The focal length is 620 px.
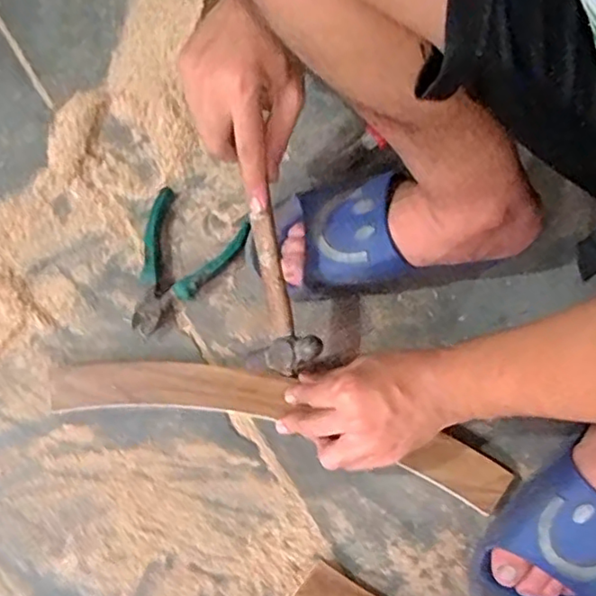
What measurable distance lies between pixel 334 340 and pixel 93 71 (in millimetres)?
405

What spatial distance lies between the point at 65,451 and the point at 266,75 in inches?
15.10

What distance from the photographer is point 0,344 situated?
61.9 centimetres

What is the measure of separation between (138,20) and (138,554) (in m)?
0.58

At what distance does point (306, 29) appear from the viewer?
0.33 metres

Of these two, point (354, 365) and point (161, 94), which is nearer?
point (354, 365)

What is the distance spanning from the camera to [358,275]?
584 mm

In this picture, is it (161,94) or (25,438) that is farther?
(161,94)

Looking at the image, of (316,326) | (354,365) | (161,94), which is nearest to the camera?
(354,365)

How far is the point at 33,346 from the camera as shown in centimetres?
61.8

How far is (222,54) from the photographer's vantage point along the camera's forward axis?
1.688ft

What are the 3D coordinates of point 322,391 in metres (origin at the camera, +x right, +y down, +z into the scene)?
(0.021, 0.082, 0.516)

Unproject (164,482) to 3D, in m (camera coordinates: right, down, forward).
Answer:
(-0.128, 0.179, 0.571)

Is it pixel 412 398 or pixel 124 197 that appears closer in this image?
pixel 412 398

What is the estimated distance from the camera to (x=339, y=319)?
62.2 centimetres

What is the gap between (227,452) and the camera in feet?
1.91

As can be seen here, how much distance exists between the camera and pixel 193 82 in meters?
0.53

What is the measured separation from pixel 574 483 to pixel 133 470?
1.311 ft

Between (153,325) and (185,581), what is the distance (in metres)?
0.25

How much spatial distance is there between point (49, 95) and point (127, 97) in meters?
0.09

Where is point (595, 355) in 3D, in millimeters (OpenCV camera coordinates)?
(164, 33, 333)

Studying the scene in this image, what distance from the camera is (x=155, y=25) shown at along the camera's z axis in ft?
2.44

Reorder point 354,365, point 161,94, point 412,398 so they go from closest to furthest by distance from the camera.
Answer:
point 412,398 < point 354,365 < point 161,94
